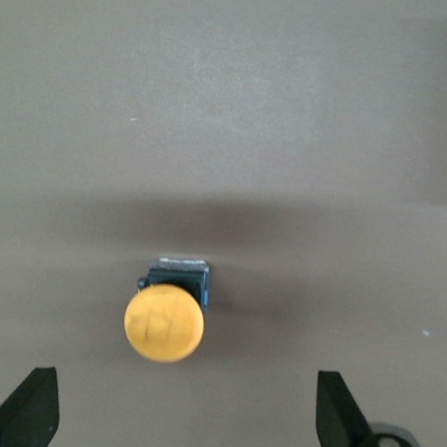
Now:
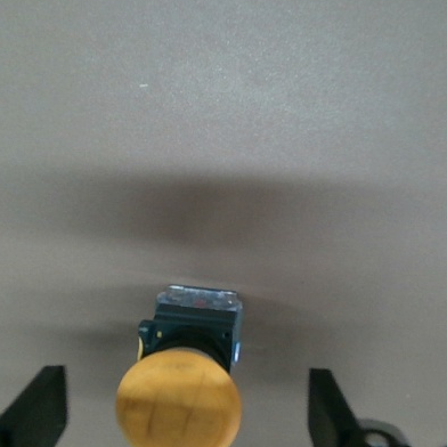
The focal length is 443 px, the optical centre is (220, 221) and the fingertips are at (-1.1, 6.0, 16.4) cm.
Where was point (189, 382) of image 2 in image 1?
[169, 302]
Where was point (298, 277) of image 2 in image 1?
[249, 248]
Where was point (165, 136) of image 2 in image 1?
[150, 153]
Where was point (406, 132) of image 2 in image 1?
[316, 141]
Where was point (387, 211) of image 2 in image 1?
[308, 197]
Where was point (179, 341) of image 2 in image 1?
[163, 283]
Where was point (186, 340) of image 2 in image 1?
[168, 283]
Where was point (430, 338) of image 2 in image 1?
[347, 286]
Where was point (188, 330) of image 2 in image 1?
[170, 280]
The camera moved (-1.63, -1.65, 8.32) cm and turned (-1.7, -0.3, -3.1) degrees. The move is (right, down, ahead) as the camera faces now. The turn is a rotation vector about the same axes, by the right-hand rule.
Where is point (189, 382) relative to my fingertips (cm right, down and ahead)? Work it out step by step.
Same point in image 1: (169, 302)
Lens distortion: small
With the camera's turn undone = (169, 302) rotated by (1.7, 0.3, 3.1) degrees = (168, 286)
Parallax in y = 286 - 382 = -96 px
Pixels from centre = 286 - 221 = 65 px
Depth = (focal length * move down - pixels from centre * move ahead) / parallax = (443 * (-1.65) - 65 * 8.32) / (-96) = (-730.95 - 540.8) / (-96) = -1271.75 / (-96) = 13.2 cm
Right of the camera = (x - centre x) * depth / focal length = (189 - 220) * 13.2 / 443 = -0.9 cm
Down from the camera = (y - centre y) * depth / focal length = (382 - 221) * 13.2 / 443 = 4.8 cm
Offset = (right, down, depth) - fingertips = (-0.9, 4.8, 13.2) - (-1.1, 6.0, 16.4) = (0.2, -1.2, -3.2) cm
Between the fingers? maybe
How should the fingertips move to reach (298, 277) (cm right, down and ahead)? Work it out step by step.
Same point in image 1: (249, 248)
Lens distortion: small
With the camera's turn undone = (249, 248) rotated by (1.7, 0.3, 3.1) degrees = (250, 236)
Parallax in x = 250 - 298 = -48 px
Pixels from centre = 250 - 220 = 30 px
Depth = (focal length * move right - pixels from centre * move ahead) / parallax = (443 * (-1.63) - 30 * 8.32) / (-48) = (-722.09 - 249.6) / (-48) = -971.69 / (-48) = 20.2 cm
Right of the camera = (x - centre x) * depth / focal length = (298 - 220) * 20.2 / 443 = 3.6 cm
Down from the camera = (y - centre y) * depth / focal length = (277 - 221) * 20.2 / 443 = 2.6 cm
Offset = (right, down, depth) - fingertips = (3.6, 2.6, 20.2) - (-1.1, 6.0, 16.4) = (4.7, -3.4, 3.8) cm
Between the fingers? no
